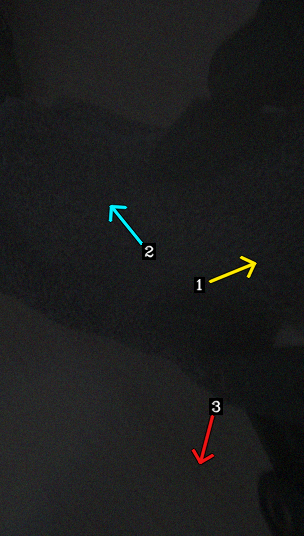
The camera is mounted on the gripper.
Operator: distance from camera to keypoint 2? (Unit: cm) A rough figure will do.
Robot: 10
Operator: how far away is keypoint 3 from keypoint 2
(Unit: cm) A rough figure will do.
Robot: 11
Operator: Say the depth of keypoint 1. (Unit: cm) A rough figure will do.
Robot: 8
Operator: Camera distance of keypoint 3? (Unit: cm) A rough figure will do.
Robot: 12
